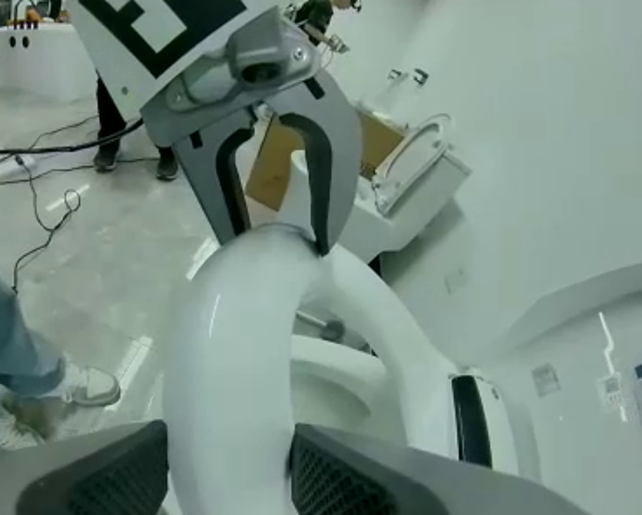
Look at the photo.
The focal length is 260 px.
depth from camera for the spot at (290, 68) ~124 millimetres
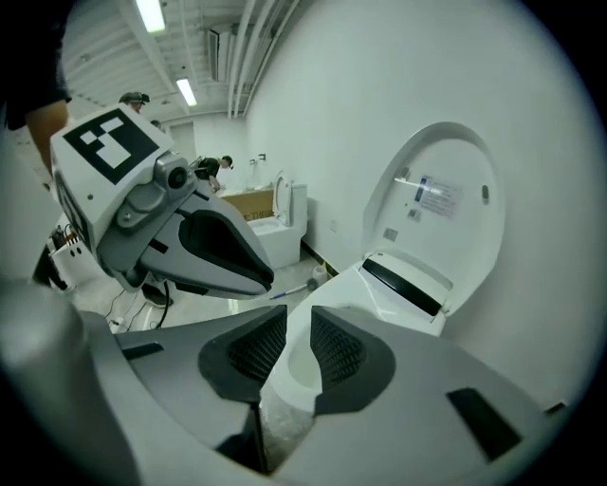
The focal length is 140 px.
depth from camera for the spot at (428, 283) ~360 millimetres
